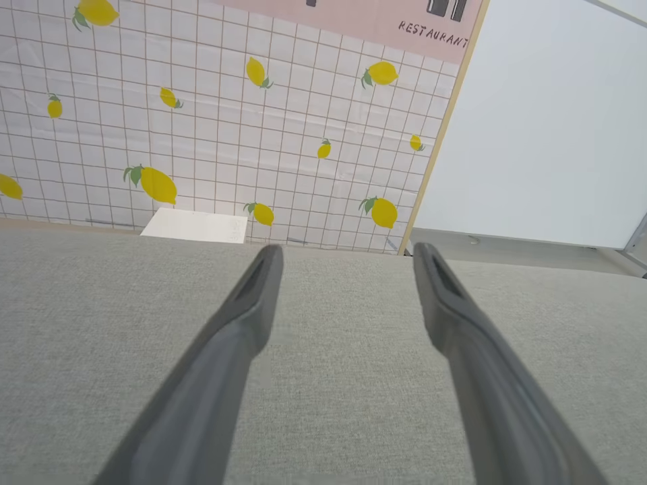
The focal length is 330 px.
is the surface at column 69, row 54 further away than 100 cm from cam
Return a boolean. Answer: False
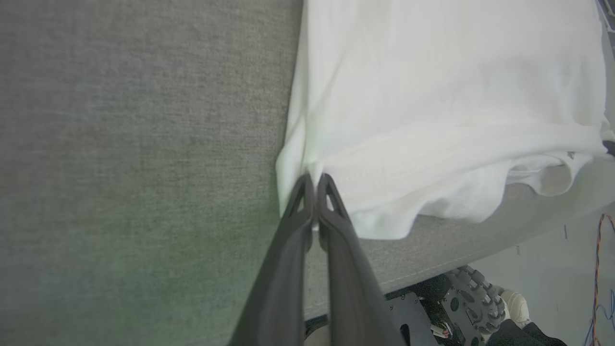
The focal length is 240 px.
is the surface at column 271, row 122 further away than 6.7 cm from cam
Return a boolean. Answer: True
